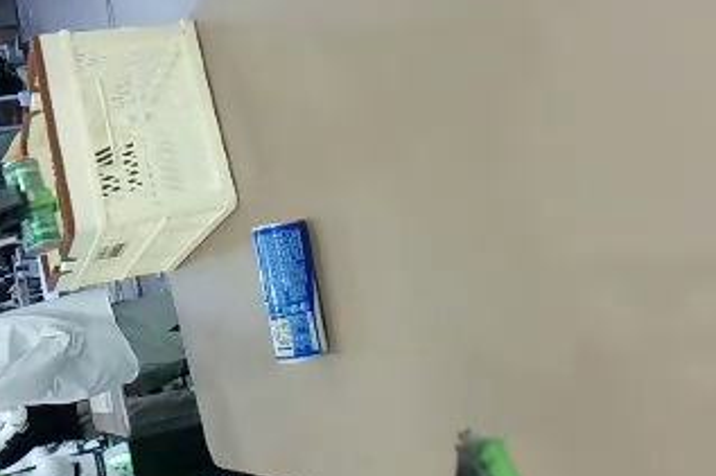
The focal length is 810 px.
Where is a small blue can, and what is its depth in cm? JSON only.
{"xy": [283, 244], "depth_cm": 77.4}
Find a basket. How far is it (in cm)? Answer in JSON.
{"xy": [127, 143], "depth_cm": 92.4}
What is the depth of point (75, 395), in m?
2.13
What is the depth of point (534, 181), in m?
0.46
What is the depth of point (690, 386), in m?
0.37
